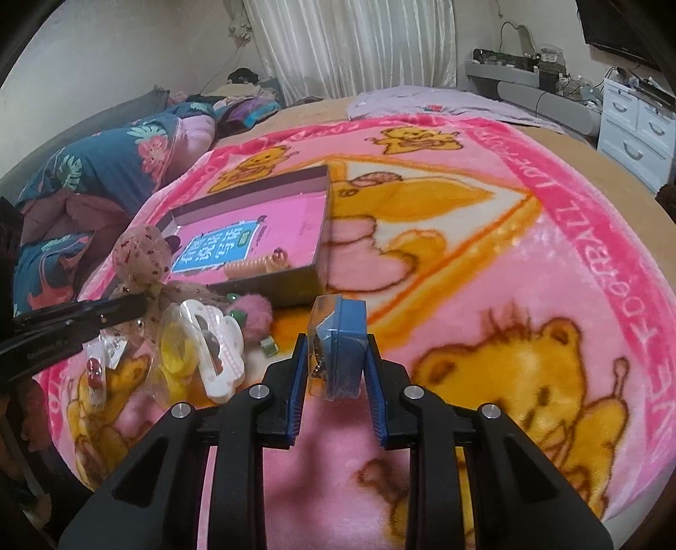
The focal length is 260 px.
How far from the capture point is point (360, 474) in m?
0.113

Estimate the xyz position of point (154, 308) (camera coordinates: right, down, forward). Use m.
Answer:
(-0.131, 0.022, 0.154)

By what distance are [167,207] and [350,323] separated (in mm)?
622

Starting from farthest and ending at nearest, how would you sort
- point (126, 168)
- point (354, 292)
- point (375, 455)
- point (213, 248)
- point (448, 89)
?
point (448, 89)
point (126, 168)
point (213, 248)
point (354, 292)
point (375, 455)

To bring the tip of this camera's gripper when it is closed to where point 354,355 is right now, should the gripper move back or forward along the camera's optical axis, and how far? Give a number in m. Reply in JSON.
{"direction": "back", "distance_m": 0.023}

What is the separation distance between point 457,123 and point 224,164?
2.137 ft

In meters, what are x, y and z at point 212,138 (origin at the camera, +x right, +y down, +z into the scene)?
(-0.539, -0.611, 0.924)

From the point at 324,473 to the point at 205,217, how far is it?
0.418 m

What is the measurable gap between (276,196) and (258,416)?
1.174 ft

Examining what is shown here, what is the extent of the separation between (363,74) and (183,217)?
2556 millimetres

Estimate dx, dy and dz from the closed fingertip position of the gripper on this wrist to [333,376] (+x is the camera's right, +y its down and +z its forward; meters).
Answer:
(-0.002, 0.008, -0.018)

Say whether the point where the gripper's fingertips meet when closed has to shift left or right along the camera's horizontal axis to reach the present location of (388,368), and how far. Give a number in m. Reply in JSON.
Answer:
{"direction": "right", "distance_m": 0.019}

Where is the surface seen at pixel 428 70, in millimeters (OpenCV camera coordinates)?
(957, -2127, 1896)

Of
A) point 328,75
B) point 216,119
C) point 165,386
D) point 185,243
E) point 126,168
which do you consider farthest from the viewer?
point 328,75

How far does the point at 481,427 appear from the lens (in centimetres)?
6.0

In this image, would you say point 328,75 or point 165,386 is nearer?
point 165,386

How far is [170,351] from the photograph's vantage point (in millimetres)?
135

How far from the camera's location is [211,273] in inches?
10.79

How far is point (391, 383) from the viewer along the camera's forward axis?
0.086 meters

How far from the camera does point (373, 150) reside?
0.465 metres

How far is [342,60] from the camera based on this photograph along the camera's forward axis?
6.206 feet

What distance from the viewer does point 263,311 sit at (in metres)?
0.194

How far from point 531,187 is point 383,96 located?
1181 millimetres

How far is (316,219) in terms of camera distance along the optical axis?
0.309m

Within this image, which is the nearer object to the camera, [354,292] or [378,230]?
[354,292]

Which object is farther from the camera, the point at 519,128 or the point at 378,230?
the point at 519,128

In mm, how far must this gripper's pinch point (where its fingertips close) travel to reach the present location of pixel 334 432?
54
